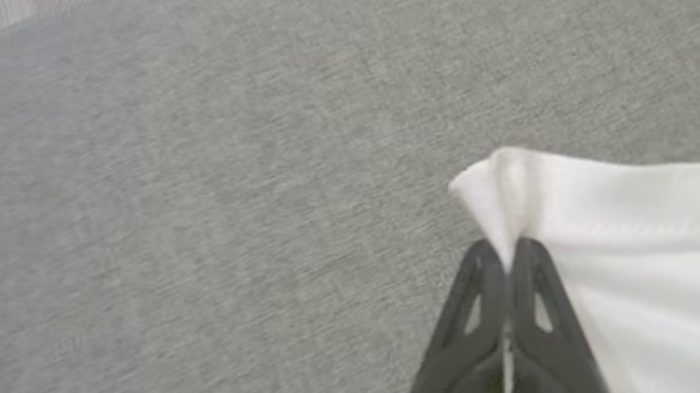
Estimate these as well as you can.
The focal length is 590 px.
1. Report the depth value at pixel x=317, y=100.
17.4 cm, roughly.
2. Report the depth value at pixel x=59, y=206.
18.3 cm, roughly.
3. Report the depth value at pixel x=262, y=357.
15.6 cm, roughly.
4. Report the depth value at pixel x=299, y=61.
18.0 cm, roughly.
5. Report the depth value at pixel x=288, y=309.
15.8 cm, roughly.
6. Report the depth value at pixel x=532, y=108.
15.6 cm, roughly.
